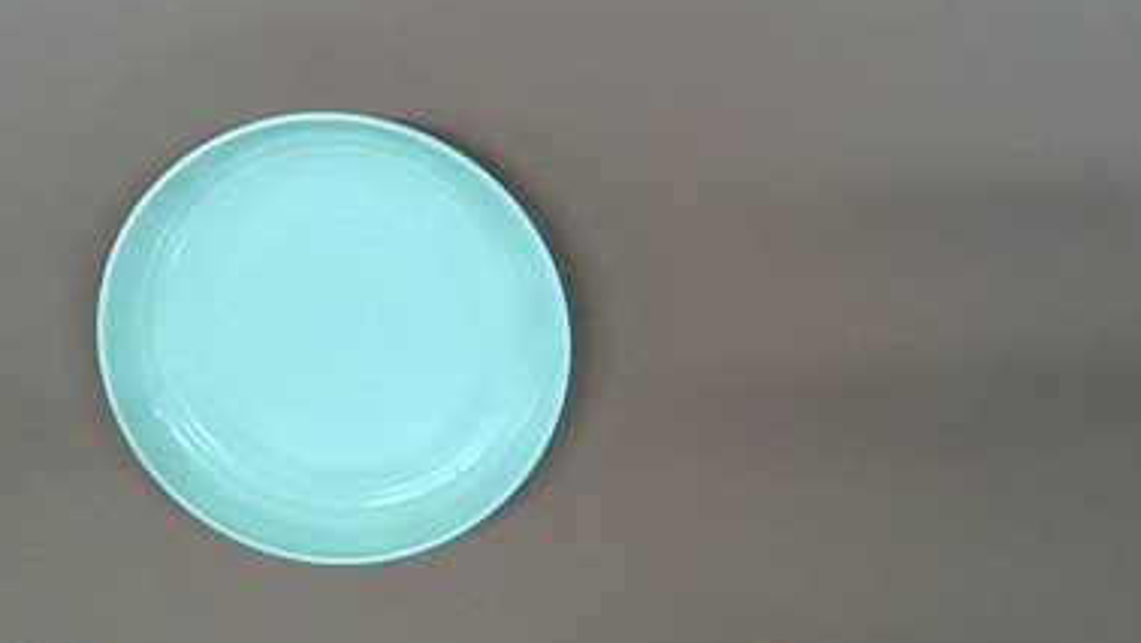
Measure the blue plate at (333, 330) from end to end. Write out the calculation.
Physical size: about 19.9 cm
Opposite edges: (98, 339), (568, 339)
Size in pixels = 568 - 98 = 470 px
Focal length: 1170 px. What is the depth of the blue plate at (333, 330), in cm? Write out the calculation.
Depth = focal length * physical size / size in pixels = 1170 * 19.9 / 470 = 49.5 cm
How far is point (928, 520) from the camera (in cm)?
52.6
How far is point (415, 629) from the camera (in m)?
0.55
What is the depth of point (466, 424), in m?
0.51
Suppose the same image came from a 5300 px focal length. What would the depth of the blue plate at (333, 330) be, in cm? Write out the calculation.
Depth = focal length * physical size / size in pixels = 5300 * 19.9 / 470 = 224.4 cm
